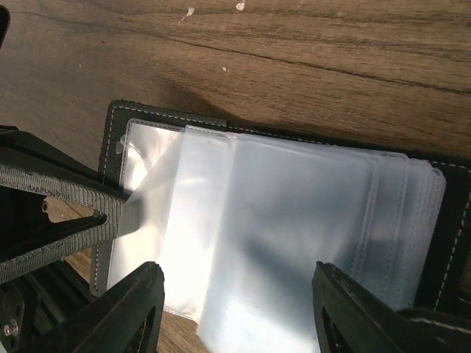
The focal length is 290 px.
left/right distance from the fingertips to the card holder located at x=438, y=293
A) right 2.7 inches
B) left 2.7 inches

A)

